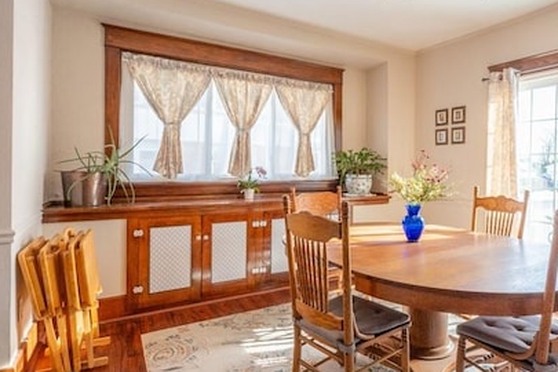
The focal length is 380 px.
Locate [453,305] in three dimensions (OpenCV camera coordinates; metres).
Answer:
(0.67, 0.45, 1.37)

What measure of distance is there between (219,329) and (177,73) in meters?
2.33

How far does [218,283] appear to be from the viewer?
11.7 ft

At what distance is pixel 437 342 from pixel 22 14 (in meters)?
2.93

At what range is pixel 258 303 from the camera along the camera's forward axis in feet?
11.5

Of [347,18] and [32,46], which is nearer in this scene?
[32,46]

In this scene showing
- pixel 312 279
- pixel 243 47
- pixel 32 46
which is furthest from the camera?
pixel 243 47

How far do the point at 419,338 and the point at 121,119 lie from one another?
119 inches

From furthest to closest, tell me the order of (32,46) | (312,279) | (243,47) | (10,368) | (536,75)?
(243,47)
(536,75)
(32,46)
(10,368)
(312,279)

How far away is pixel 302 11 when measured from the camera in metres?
3.41

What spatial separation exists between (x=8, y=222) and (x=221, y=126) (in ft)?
7.04

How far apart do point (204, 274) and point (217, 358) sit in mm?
1040

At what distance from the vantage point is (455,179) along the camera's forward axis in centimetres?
390

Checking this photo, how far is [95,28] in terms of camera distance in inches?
134

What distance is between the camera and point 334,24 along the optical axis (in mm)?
3669

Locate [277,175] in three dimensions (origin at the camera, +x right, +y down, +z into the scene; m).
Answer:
(0.02, -0.12, 4.27)

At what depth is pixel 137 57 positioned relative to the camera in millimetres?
3569

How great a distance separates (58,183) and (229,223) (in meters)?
1.39

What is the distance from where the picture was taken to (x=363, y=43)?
408cm

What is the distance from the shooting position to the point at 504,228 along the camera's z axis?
2548mm

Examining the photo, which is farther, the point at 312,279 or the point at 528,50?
the point at 528,50

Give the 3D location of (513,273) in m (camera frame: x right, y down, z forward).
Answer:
(1.02, 0.38, 1.52)

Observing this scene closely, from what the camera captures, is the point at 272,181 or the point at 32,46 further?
the point at 272,181
